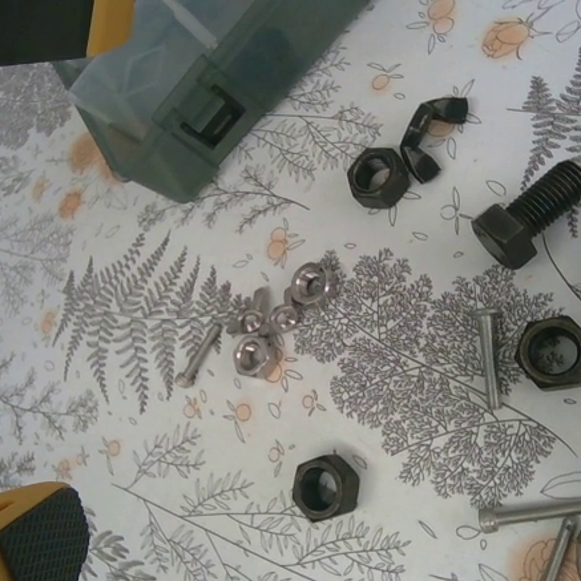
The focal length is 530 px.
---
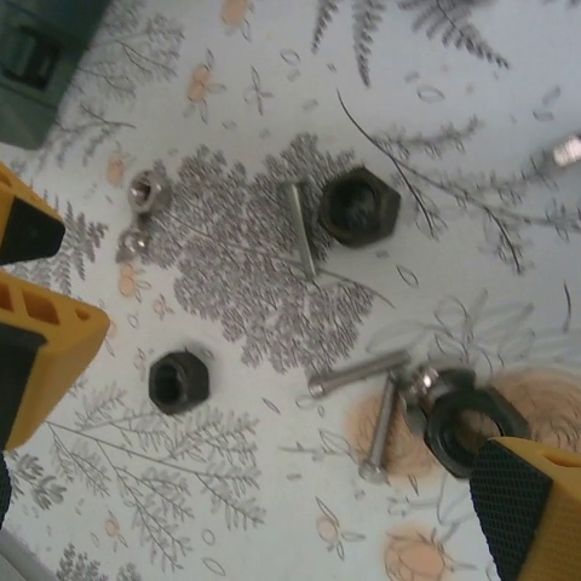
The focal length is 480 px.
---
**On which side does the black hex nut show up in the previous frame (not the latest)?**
right

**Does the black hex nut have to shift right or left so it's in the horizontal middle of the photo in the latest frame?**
right

